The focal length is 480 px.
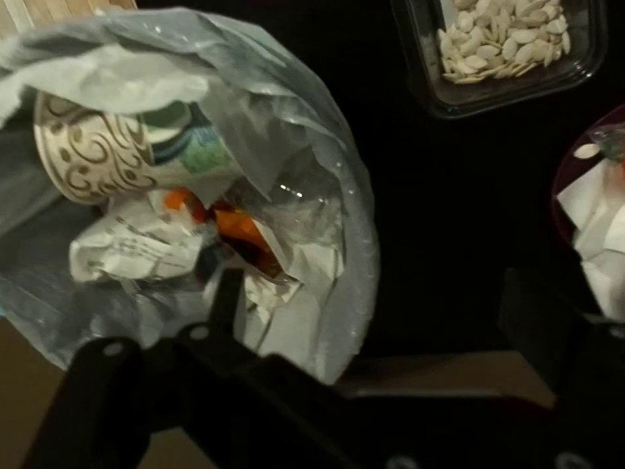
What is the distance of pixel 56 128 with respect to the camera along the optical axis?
0.252m

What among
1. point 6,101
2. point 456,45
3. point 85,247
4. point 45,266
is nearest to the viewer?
point 6,101

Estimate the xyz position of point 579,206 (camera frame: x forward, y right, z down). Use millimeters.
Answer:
(480, 256, -27)

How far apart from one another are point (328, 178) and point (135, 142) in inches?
4.96

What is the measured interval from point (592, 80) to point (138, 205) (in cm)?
40.1

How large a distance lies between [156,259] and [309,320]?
0.394 ft

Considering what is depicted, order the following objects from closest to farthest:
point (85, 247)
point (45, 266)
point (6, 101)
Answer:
point (6, 101), point (85, 247), point (45, 266)

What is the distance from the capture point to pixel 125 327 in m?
0.393

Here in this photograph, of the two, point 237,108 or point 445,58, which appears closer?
point 237,108

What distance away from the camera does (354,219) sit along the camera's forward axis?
250mm

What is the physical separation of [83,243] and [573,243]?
454mm

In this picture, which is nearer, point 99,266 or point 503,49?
point 99,266

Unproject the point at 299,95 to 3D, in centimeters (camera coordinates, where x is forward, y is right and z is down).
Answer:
(22.9, -0.7, -6.7)

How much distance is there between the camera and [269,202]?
1.050ft

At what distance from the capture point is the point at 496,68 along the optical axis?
42.7cm

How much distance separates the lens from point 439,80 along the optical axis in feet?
1.428

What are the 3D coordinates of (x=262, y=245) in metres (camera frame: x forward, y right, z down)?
(0.353, -0.038, 0.008)

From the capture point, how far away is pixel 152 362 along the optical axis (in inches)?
4.31

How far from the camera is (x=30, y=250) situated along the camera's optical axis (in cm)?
34.4

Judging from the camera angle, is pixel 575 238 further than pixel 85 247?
Yes

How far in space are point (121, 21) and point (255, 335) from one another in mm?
245

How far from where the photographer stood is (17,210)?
1.064 ft

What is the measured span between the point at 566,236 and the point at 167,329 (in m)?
0.399
